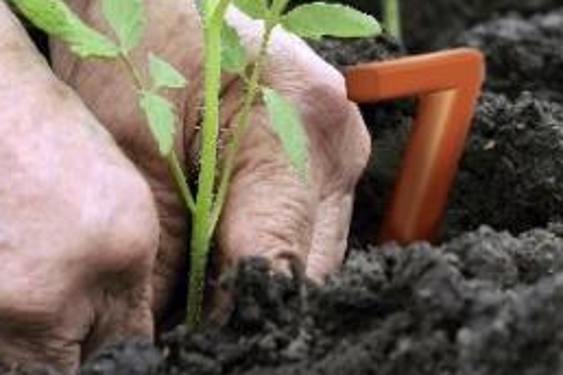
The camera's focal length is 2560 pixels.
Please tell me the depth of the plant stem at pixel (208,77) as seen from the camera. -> Looks like 586 mm.
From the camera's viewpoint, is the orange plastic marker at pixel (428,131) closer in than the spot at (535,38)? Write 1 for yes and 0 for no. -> 1
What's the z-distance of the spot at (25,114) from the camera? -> About 588 mm from the camera.
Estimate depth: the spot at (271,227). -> Roughly 604 mm.
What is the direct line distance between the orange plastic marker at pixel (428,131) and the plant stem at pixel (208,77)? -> approx 77 mm
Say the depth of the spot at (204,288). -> Estimated at 620 mm.
